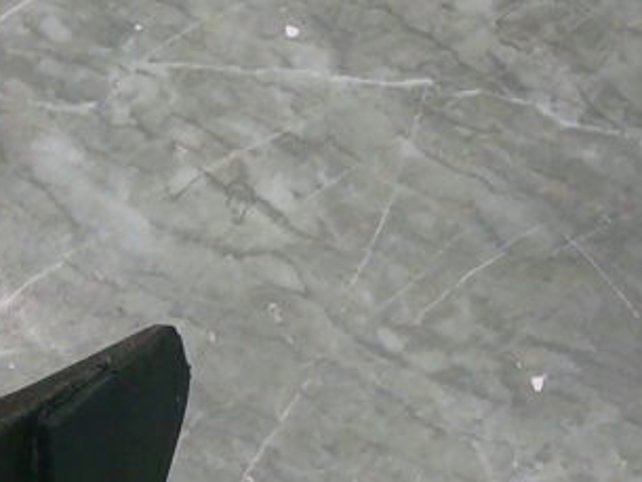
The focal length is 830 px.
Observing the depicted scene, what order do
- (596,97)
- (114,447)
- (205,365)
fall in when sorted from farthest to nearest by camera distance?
(205,365), (596,97), (114,447)

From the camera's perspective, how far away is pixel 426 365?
0.26 metres

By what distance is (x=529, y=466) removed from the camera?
0.839 ft

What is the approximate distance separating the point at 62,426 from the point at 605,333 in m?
0.19

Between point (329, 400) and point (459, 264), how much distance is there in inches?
2.35

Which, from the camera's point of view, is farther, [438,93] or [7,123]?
[7,123]

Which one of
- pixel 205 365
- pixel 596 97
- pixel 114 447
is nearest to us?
pixel 114 447

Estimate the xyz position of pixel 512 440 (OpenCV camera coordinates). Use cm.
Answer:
(6.1, 6.3, 25.6)

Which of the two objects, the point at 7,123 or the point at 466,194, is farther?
the point at 7,123

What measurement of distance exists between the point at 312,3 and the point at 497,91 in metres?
0.06

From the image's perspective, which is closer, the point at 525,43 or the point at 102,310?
the point at 525,43

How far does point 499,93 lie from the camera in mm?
254

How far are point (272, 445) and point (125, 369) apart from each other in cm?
15.0

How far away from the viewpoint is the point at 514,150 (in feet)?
0.83

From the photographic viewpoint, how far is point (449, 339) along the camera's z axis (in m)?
0.26

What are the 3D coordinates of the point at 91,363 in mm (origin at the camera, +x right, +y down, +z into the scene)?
(-33, 18, 127)

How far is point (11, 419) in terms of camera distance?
10.1 centimetres

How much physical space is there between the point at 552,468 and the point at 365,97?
0.13 metres

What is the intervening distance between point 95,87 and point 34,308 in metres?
0.07

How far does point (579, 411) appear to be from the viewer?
0.25m

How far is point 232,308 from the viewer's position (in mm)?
269

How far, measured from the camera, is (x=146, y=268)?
27.2 centimetres

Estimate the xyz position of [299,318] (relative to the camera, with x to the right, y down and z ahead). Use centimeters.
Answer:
(-0.6, 2.4, 26.5)
